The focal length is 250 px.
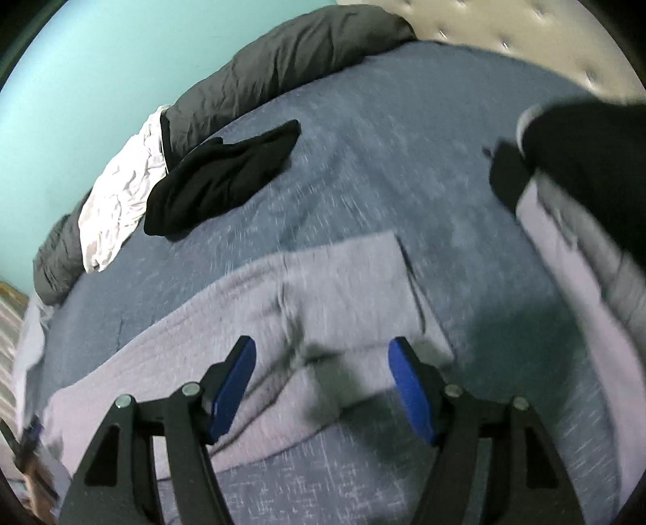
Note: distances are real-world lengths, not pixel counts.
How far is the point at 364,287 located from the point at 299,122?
1.210 feet

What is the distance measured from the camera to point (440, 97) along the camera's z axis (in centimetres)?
24.9

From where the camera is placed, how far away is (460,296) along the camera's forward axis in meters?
0.14

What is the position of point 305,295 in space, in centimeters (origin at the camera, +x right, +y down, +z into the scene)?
(-1.1, 1.2, 16.8)

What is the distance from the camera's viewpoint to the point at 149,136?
508 millimetres

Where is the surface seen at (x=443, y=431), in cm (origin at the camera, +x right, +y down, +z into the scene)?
(3.6, 4.6, 5.7)

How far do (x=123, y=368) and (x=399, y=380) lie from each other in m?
0.32

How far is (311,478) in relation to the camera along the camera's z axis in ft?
0.39

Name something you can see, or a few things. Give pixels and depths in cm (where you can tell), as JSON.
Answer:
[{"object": "black garment", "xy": [218, 181], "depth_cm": 30.2}, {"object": "white garment", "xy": [121, 198], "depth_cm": 51.2}, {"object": "light grey garment", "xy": [323, 290], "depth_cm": 16.7}, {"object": "duvet", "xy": [282, 56]}]

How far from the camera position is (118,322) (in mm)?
315

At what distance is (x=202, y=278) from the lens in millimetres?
257

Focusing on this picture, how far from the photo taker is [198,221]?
336mm

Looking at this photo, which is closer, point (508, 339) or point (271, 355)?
point (508, 339)

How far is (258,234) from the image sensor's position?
254 millimetres

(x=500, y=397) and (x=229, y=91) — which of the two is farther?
(x=229, y=91)

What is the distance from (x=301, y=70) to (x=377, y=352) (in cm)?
65.2

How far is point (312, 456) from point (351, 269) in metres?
0.13

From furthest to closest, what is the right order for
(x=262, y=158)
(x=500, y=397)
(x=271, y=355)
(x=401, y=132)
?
(x=262, y=158)
(x=401, y=132)
(x=271, y=355)
(x=500, y=397)
